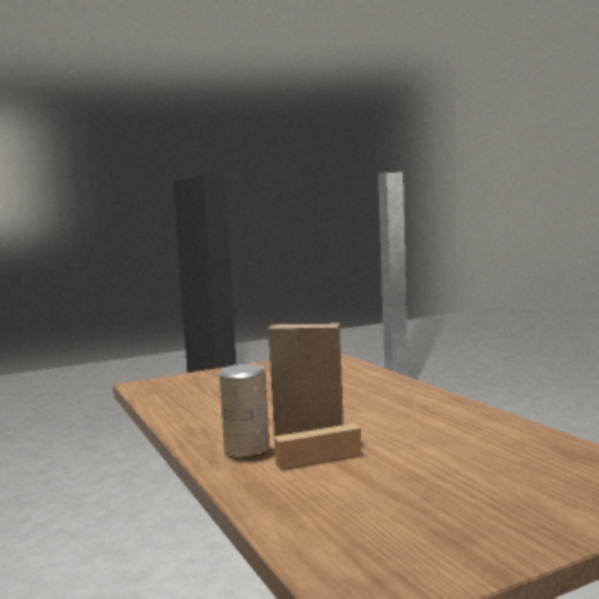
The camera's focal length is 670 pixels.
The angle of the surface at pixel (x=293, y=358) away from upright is 0°.
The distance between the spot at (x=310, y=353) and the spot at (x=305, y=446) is 135 mm.
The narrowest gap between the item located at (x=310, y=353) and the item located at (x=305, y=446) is 26 mm.
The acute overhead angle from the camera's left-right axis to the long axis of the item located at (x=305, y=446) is 18°.
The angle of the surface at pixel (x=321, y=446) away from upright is 0°.
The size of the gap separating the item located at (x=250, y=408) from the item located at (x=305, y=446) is 39 mm.
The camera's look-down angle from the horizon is 8°.
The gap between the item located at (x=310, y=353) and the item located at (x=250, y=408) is 11 mm.
